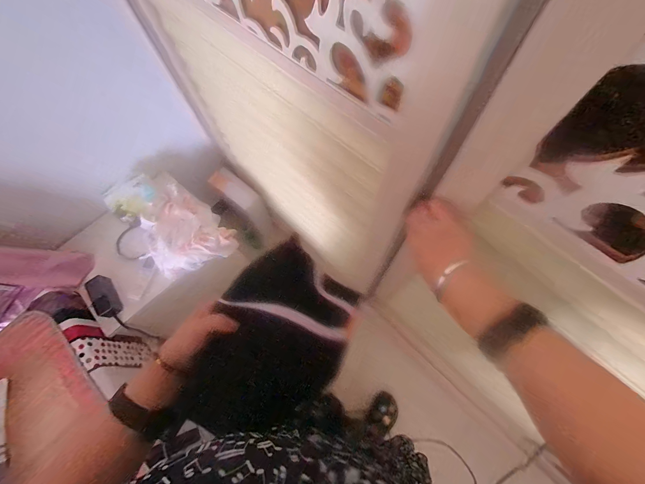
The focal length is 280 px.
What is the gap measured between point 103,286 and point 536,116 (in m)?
1.113

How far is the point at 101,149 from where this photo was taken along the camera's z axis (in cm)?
84.0

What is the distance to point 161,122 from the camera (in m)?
0.979

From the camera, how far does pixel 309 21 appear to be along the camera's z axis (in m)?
0.306

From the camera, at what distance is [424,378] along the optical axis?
41.65 inches

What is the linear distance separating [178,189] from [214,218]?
166 millimetres

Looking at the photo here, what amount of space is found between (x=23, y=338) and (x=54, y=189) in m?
0.466

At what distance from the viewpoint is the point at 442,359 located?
1.020m

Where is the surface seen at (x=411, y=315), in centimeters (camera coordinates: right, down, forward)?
(35.3, 29.3, 111.1)

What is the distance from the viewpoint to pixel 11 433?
2.392 feet

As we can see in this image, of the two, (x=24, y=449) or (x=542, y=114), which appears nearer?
(x=542, y=114)

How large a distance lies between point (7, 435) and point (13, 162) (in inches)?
27.52

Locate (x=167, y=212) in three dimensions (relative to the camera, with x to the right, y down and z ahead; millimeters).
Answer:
(-567, -108, 1025)

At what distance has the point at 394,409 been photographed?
1.089m

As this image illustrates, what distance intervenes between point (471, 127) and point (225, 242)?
0.852 meters

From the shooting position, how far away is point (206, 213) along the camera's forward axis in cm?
108.6

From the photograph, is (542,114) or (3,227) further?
(3,227)

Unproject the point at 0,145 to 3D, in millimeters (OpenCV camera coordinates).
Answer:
(-683, -205, 593)

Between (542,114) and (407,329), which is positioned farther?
(407,329)

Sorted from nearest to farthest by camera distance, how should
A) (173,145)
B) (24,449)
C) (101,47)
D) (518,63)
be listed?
(518,63) < (101,47) < (24,449) < (173,145)

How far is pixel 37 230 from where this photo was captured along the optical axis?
952 millimetres

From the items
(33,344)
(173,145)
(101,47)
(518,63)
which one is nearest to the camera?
(518,63)

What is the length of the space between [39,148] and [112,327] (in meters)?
0.548
